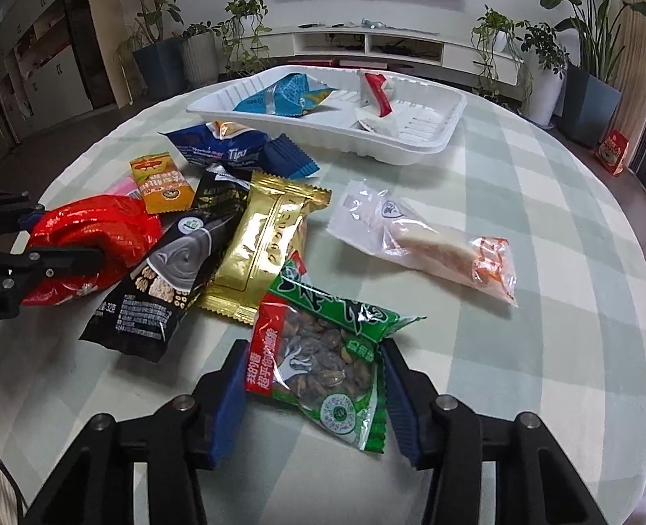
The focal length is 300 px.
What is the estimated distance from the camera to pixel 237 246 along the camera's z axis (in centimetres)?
14.7

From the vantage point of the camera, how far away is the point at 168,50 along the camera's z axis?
1660 mm

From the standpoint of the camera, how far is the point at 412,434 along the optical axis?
0.070 m

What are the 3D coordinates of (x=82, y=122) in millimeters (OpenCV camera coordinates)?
(-2623, -1579, 2188)

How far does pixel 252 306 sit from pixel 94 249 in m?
0.104

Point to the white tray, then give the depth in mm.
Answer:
[414, 147], 182 mm

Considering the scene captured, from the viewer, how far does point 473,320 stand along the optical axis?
133 mm

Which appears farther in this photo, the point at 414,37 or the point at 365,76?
the point at 414,37

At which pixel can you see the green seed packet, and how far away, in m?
[326, 362], 0.110 m

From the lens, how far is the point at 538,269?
0.152 metres

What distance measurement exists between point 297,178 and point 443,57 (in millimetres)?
1864

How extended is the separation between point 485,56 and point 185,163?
1.906 meters

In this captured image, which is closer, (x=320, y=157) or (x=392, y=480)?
(x=392, y=480)

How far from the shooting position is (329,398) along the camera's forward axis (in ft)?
0.340

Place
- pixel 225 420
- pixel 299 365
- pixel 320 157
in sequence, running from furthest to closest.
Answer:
1. pixel 320 157
2. pixel 299 365
3. pixel 225 420

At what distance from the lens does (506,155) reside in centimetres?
24.3

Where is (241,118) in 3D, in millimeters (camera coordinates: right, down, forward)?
(-71, -129, 236)

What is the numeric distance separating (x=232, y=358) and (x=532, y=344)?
0.468 ft

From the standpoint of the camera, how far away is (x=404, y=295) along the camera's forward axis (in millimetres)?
146
